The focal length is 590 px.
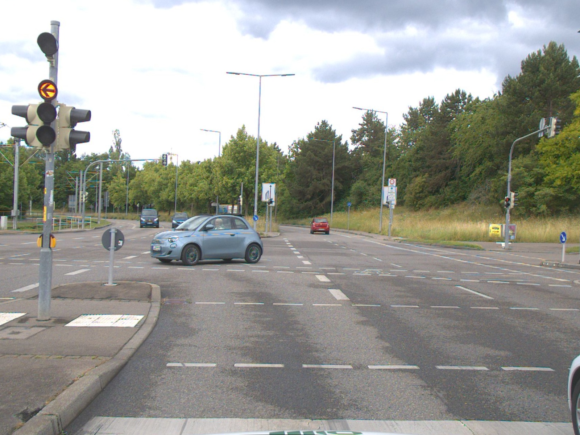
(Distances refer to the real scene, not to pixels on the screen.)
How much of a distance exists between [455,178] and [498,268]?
56.0m

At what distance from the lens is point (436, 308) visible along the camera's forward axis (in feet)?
32.4

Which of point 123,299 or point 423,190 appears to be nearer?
point 123,299

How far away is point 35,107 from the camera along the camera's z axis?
25.6 ft

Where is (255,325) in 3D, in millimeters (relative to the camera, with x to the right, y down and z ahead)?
(-481, 1430, 8158)

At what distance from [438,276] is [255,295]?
631 centimetres

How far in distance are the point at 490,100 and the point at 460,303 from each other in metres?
62.1

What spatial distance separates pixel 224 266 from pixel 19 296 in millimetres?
7425

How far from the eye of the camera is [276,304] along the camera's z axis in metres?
9.96

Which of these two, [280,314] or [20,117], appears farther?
[280,314]

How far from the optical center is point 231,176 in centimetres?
6131

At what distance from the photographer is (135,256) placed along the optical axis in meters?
20.6

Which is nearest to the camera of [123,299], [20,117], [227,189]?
[20,117]

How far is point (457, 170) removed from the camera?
228ft

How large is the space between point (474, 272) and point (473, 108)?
54.5 metres

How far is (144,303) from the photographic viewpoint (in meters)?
9.66

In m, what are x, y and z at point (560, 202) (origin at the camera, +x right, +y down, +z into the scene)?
(22.76, -1.19, 49.47)

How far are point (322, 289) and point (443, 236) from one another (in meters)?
30.3

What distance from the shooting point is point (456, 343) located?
7236 millimetres

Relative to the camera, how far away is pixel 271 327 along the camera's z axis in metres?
8.00

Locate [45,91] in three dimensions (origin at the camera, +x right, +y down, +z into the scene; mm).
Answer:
(-3165, -1554, 7557)

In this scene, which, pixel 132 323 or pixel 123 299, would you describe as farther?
pixel 123 299

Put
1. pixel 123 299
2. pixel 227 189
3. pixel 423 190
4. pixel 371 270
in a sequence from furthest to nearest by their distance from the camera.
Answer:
pixel 423 190 → pixel 227 189 → pixel 371 270 → pixel 123 299
